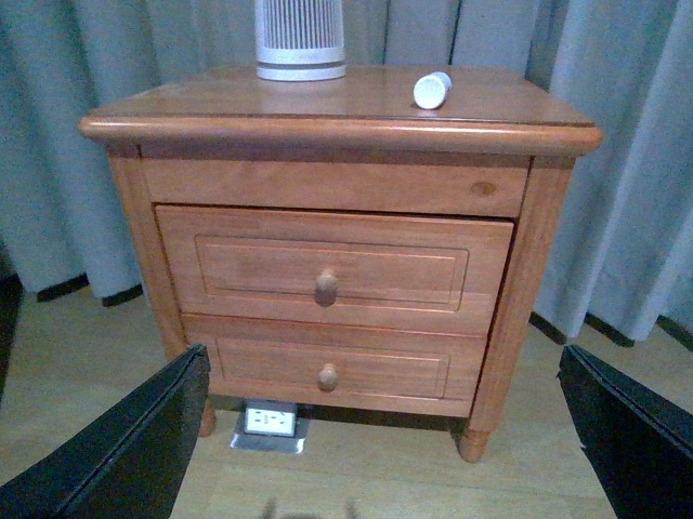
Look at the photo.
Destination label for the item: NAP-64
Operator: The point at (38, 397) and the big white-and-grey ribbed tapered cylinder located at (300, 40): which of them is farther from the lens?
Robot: The point at (38, 397) is further away.
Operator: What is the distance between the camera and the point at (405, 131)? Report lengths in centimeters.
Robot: The depth is 37.7 centimetres.
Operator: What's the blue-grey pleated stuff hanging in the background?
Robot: Those are curtains.
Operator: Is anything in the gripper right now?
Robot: No, nothing
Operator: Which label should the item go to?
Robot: The item should go to NAP-64.
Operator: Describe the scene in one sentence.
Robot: A wooden cabinet with drawers stands in front of blue-grey curtains, with a ribbed white cylinder and a small white cylinder on top, and dark gripper fingers at the lower edges of the view.
